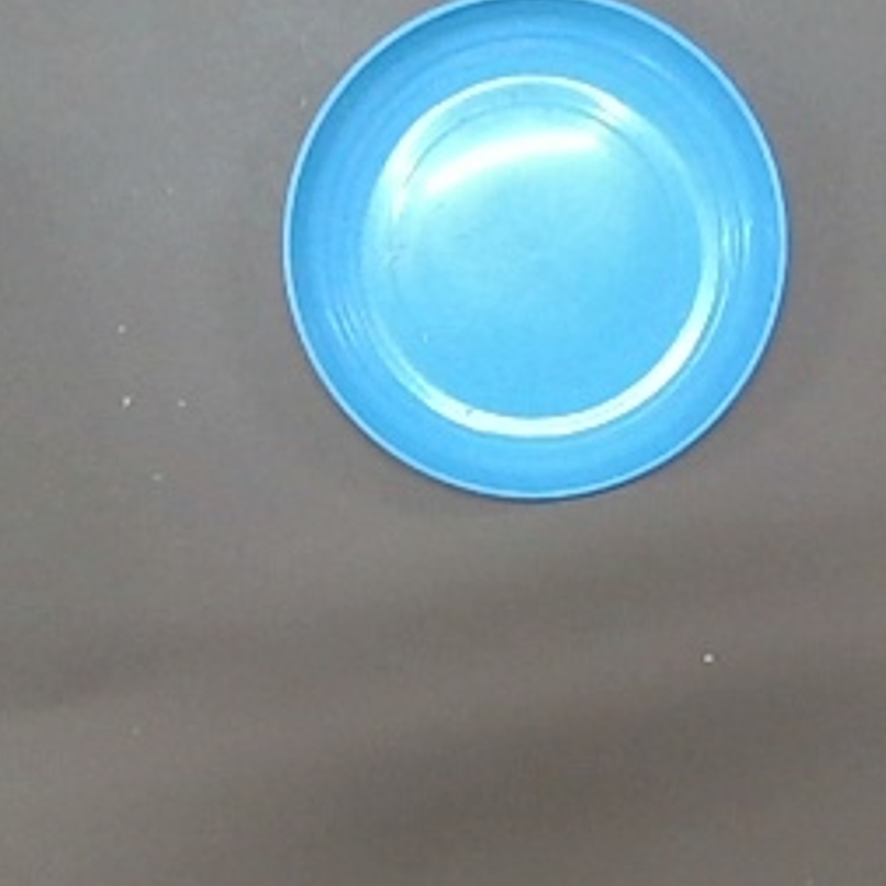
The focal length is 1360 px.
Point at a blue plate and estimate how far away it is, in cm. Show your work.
Position in the image: (534, 260)
Endpoints: (285, 243), (786, 243)
Size in pixels = 786 − 285 = 501 px
Actual size ≈ 20.0 cm
Depth = focal length × actual size / size in pixels = 1360 × 20.0 / 501 = 54.3 cm
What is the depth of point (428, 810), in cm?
60.2
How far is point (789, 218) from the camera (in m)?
0.560
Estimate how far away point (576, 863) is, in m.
0.607
